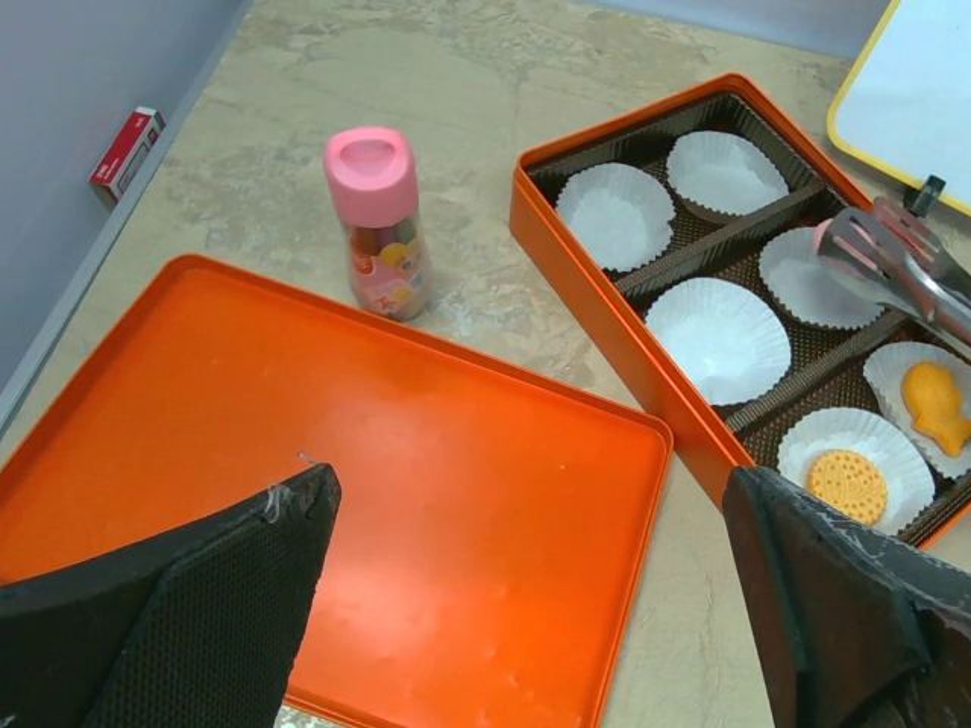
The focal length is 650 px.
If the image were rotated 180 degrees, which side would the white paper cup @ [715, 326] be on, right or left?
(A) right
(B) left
B

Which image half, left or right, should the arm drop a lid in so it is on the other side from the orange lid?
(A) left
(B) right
B

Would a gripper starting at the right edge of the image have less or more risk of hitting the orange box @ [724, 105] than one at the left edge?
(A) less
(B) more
B

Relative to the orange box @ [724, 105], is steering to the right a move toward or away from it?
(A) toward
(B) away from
A

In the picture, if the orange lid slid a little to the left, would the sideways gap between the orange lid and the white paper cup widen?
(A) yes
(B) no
A

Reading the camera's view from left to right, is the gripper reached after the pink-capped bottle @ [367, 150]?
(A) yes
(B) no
A

